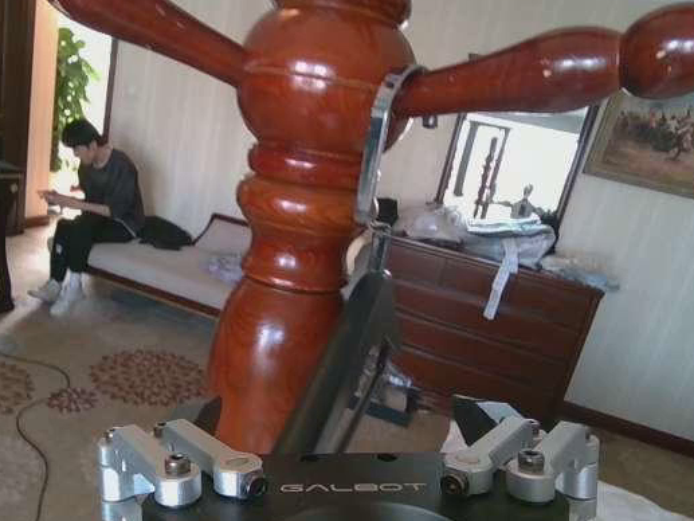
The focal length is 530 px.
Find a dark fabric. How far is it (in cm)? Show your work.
Position in the image: (74, 238)
Opposite edges: (51, 258), (111, 219)
Size in the image = √((111 - 51)² + (258 - 219)²) = 72 px
Physical size ≈ 42.8 cm
Distance = focal length × physical size / size in the image = 530 × 42.8 / 72 = 315.1 cm
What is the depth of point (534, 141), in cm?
293.7
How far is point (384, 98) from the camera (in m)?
0.216
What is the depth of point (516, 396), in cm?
281.3
